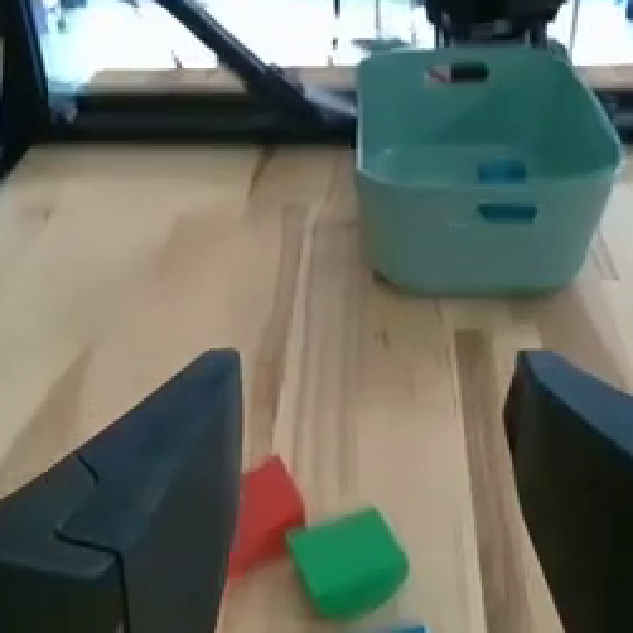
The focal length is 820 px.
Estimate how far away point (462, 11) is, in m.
0.575
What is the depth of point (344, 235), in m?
0.528
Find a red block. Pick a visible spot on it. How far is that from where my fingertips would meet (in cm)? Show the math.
Where the fingertips would meet: at (385, 382), depth ≈ 10.9 cm
Red block: at (263, 505), depth ≈ 32.2 cm
Forward = object depth - fingertip depth = 32.2 - 10.9 = 21.3 cm
Right of the fingertips ≈ -2.7 cm
Down from the fingertips ≈ 8.5 cm
Straight-line distance = √(forward² + right² + down²) = √(21.3² + (-2.7)² + 8.5²) = 23.1 cm
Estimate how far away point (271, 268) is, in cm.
50.0
